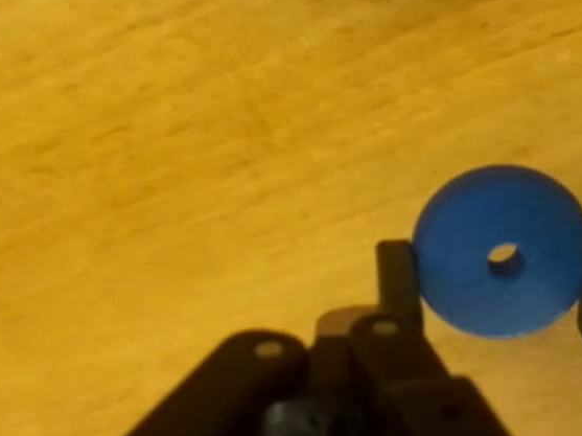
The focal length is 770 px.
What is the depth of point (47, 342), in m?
0.272
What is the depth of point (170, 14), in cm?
22.1
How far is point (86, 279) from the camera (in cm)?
26.0
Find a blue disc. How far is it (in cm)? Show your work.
Position in the image: (497, 289)
Edge pixels: (489, 166), (519, 335)
Size in the image = sqrt((519 - 489)^2 + (335 - 166)^2) = 172 px
Physical size: about 3.6 cm
Distance = focal length * physical size / size in the image = 770 * 3.6 / 172 = 16.1 cm
